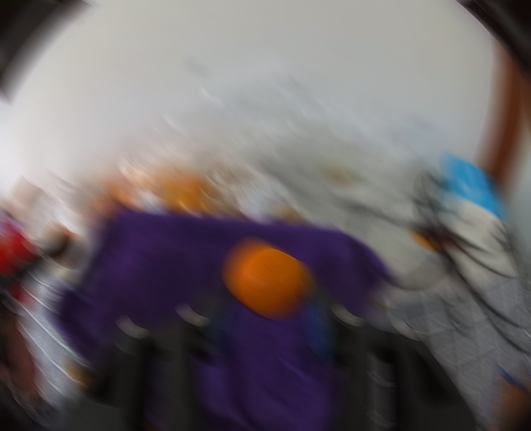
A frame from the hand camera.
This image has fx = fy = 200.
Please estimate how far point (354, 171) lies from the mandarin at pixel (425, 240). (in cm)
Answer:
From point (354, 171) to the mandarin at pixel (425, 240) it is 13 centimeters.
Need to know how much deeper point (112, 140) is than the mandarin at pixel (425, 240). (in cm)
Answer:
In this image, point (112, 140) is behind the mandarin at pixel (425, 240) by roughly 11 centimeters.
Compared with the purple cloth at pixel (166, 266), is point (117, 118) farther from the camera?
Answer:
yes
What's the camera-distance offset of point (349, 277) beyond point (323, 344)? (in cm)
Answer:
In this image, point (349, 277) is behind point (323, 344) by roughly 9 centimeters.
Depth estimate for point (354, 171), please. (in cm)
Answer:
The estimated depth of point (354, 171) from the camera is 24 centimeters.
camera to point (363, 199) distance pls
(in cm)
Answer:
Relative to the camera, point (363, 199) sits at a depth of 23 centimeters.
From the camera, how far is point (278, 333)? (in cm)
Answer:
From the lens, point (278, 333) is about 15 centimeters away.
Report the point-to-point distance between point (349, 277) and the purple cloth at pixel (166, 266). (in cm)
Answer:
Measured point to point, point (349, 277) and the purple cloth at pixel (166, 266) are 19 centimeters apart.
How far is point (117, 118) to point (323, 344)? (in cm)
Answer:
Taking depth into account, point (117, 118) and point (323, 344) are 45 centimeters apart.
